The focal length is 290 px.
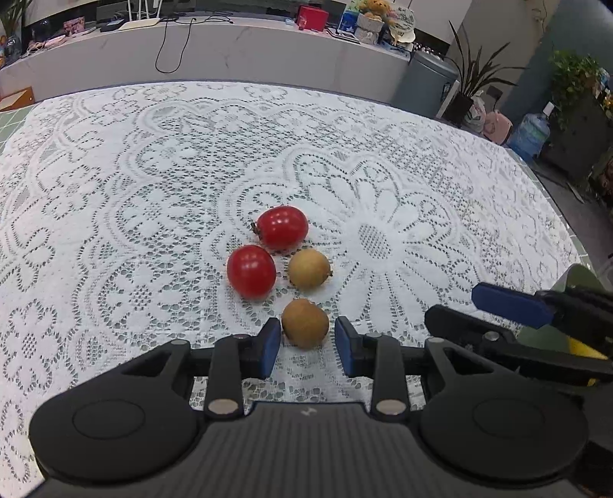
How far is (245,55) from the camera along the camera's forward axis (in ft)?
3.608

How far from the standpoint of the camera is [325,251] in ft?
0.706

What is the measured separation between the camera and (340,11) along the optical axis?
116.8cm

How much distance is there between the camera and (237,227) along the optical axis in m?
0.208

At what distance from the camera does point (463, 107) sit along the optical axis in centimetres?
151.7

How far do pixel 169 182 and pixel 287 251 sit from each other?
11.9 centimetres

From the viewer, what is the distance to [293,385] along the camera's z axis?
0.509 feet

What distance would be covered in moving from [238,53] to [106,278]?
1.358 metres

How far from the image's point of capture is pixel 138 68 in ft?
3.240

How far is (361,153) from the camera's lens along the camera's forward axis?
0.306m

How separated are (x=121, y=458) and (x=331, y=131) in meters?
0.344

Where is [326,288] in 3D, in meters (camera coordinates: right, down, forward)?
(0.013, 0.023, 0.198)

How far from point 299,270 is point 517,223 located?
0.347 metres

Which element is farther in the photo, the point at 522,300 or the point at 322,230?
the point at 322,230

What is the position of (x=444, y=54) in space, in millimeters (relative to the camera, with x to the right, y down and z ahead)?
(906, -1335, 1390)

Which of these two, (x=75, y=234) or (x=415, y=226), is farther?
(x=415, y=226)

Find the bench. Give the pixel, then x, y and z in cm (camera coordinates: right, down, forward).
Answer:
(114, 190), at (-16.5, -5.5, 19.9)

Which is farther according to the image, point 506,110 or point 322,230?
point 506,110
